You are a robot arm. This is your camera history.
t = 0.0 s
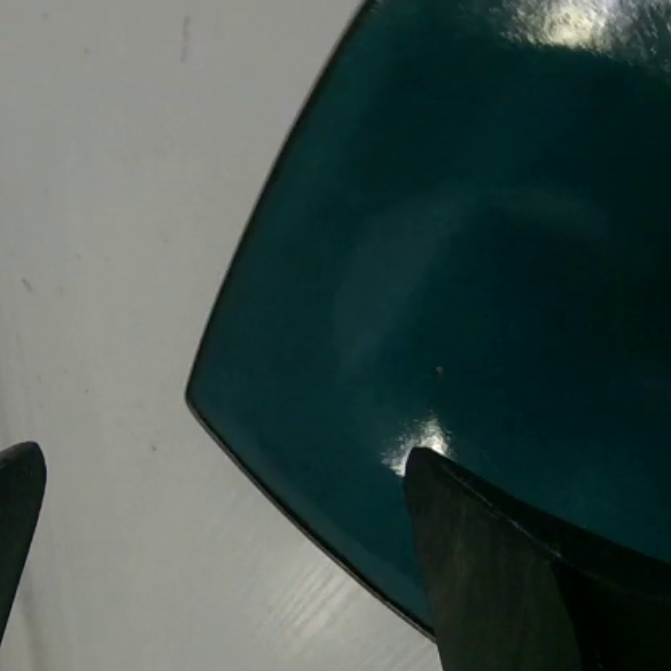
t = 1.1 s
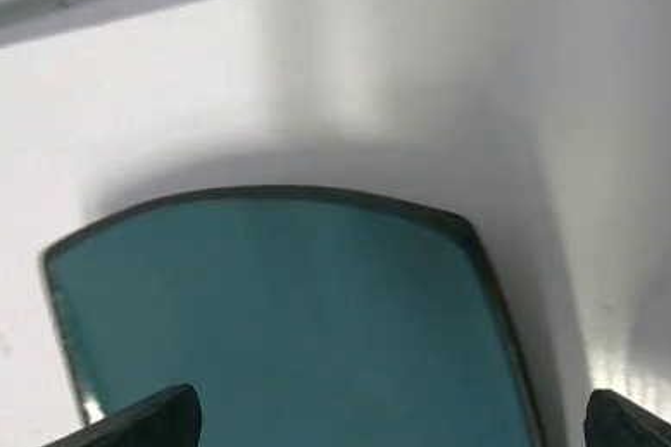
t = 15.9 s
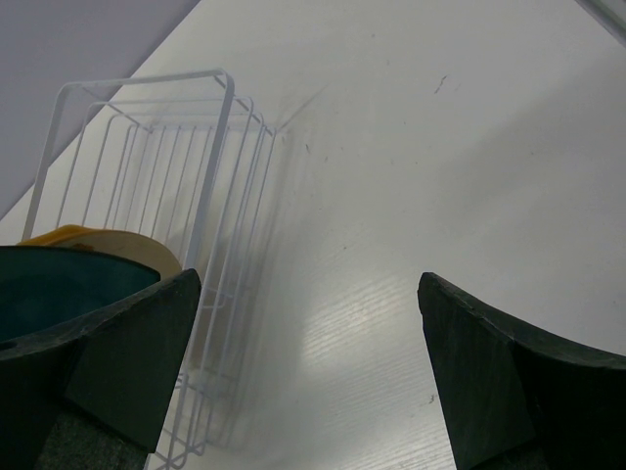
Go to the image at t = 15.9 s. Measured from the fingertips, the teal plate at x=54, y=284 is 27.0 cm away.
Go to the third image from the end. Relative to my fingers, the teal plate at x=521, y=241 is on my right.
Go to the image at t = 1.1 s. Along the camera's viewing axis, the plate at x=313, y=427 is 20.5 cm out.
